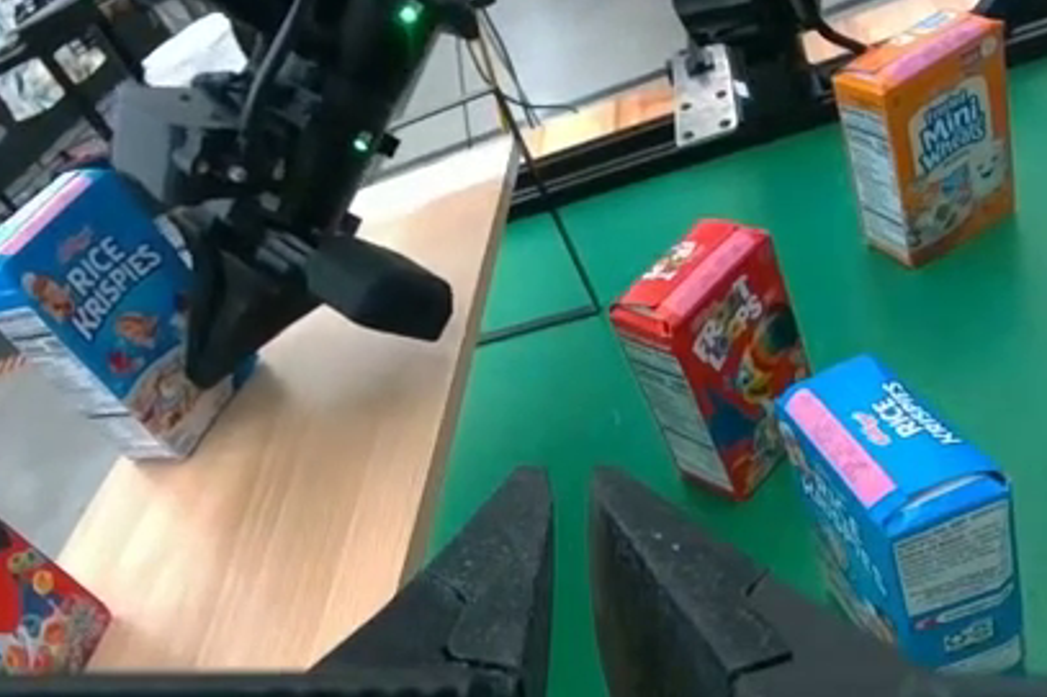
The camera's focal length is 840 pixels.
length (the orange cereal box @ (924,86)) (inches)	5
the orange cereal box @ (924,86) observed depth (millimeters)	431
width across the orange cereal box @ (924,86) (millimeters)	86
